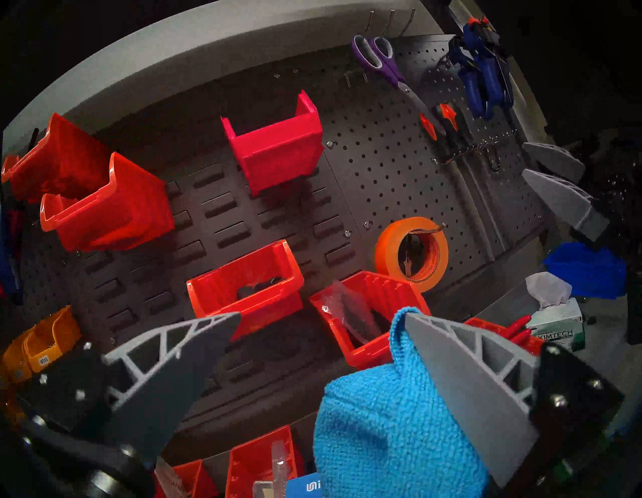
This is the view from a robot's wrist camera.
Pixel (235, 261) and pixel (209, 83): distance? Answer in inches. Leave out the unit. 12.2
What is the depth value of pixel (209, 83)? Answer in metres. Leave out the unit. 0.376
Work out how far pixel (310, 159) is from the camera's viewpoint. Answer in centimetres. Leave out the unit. 31.6
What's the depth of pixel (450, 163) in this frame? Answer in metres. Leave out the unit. 0.434
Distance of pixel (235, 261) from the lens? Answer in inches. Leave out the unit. 14.1
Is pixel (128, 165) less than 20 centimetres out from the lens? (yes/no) No.
